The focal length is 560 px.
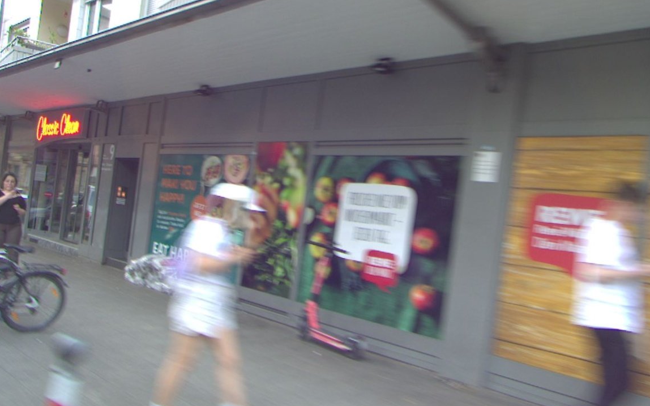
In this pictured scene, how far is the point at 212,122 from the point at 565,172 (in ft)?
19.3

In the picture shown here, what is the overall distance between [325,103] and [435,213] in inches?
91.2

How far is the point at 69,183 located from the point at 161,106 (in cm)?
546

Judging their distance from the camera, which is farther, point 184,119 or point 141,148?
point 141,148

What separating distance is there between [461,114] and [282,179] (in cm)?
289

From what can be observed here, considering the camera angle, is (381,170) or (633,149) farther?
(381,170)

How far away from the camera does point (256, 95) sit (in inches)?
343

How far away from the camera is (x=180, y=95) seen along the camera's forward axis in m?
10.2

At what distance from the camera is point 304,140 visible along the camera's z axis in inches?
308

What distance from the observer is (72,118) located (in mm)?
13211

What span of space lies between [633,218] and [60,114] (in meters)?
13.3

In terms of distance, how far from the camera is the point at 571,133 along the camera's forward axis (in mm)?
5377

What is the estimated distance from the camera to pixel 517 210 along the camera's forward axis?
563cm

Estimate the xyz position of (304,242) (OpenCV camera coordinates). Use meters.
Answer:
(-0.27, 0.51, 7.57)

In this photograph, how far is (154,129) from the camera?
10.8 m

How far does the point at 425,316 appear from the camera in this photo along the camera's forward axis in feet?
20.2

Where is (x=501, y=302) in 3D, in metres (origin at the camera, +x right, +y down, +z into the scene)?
(1.77, 0.96, 5.59)

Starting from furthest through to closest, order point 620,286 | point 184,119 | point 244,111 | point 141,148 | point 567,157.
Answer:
point 141,148
point 184,119
point 244,111
point 567,157
point 620,286

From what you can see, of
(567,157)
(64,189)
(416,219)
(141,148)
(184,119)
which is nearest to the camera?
(567,157)

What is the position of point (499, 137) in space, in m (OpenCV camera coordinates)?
(1.76, -0.63, 5.75)

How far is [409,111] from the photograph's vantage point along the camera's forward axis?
21.9 ft

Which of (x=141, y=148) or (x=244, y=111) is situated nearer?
(x=244, y=111)

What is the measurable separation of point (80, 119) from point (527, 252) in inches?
429
